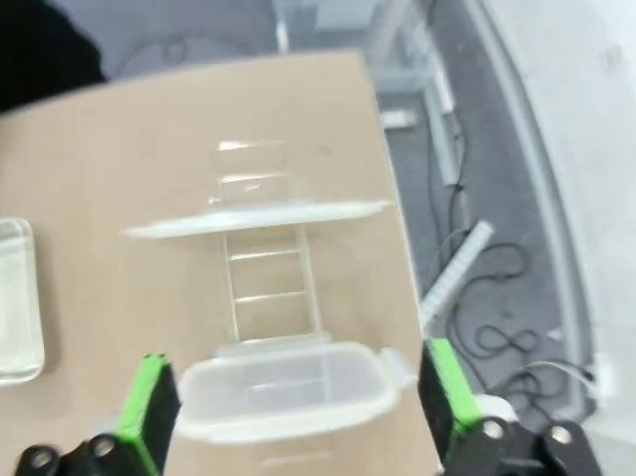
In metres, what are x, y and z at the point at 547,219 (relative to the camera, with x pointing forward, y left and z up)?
(1.539, -0.901, 0.084)

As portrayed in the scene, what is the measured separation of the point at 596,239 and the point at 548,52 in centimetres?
75.3

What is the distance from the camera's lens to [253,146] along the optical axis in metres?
0.52

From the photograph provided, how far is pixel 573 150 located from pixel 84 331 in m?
1.65

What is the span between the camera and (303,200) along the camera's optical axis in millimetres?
516

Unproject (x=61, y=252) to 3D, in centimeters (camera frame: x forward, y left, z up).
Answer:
(45.4, 30.6, -1.4)

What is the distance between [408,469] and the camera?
0.46m

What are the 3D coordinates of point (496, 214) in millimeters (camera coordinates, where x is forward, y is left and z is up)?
(1557, -680, 96)

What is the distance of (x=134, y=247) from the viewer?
1.542 feet

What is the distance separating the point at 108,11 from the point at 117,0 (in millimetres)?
69

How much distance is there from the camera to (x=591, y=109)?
1.29 metres

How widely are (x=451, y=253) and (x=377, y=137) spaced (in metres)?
1.04

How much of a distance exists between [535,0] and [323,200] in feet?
5.15

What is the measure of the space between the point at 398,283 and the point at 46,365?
43.4 cm

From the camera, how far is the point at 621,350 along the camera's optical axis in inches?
49.65

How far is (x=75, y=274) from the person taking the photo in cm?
45.1

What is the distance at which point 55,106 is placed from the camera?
0.50 metres

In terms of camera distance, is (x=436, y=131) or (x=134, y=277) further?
(x=436, y=131)

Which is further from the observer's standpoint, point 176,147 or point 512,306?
point 512,306

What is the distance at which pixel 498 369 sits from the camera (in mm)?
1426
